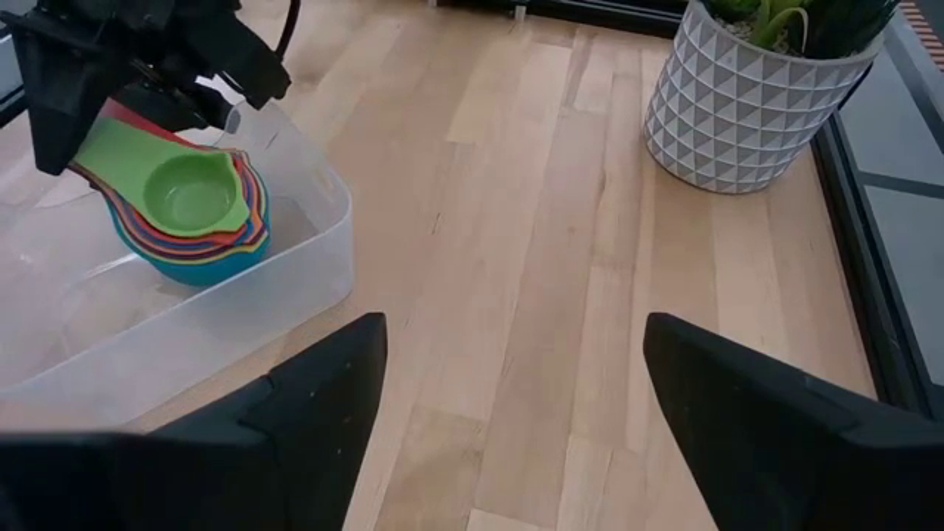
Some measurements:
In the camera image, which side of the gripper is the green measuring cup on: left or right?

Left.

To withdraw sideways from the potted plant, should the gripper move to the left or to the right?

Left.

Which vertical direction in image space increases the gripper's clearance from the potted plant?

Down.

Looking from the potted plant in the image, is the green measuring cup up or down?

Down.

